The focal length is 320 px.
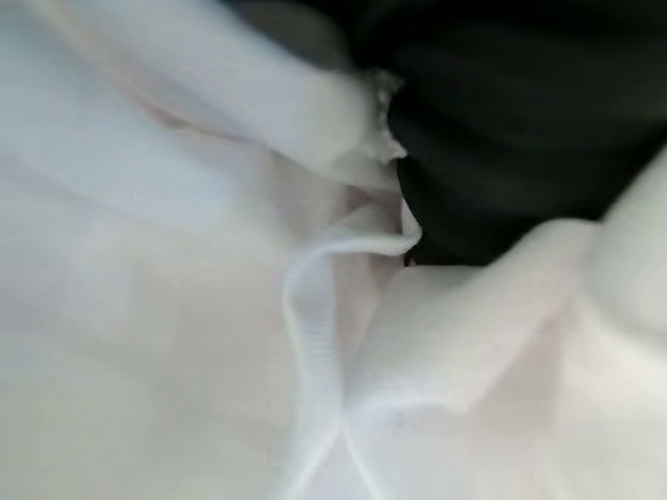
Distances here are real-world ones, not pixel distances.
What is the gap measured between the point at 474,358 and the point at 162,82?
0.360 ft

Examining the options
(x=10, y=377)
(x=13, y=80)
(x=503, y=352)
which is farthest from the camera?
(x=10, y=377)

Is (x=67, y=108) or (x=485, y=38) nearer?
(x=485, y=38)

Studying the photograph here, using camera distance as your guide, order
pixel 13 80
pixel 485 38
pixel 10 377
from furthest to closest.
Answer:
pixel 10 377 > pixel 13 80 > pixel 485 38

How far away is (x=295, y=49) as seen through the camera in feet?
0.22

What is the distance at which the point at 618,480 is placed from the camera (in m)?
0.07

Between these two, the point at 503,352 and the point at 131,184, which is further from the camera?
the point at 131,184

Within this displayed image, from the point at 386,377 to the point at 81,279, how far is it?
0.12 m

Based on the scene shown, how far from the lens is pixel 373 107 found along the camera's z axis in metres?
0.07

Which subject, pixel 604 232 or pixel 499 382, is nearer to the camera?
pixel 604 232

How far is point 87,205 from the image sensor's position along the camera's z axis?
119mm

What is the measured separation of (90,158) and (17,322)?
0.231ft

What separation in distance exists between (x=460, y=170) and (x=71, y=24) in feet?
0.38

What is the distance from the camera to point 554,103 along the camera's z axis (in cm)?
4.8

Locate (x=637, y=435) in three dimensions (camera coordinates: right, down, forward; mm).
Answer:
(61, 35, 69)

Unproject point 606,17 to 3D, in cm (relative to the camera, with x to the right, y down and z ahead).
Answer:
(3.2, -3.1, 4.0)

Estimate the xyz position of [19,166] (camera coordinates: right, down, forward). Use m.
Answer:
(-0.111, -0.035, 0.112)

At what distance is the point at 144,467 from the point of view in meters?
0.13

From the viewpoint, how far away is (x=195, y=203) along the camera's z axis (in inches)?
4.15

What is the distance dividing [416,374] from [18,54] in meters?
0.15

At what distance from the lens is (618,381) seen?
0.07 meters

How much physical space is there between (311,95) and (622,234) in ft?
0.21

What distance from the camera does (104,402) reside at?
0.423 ft
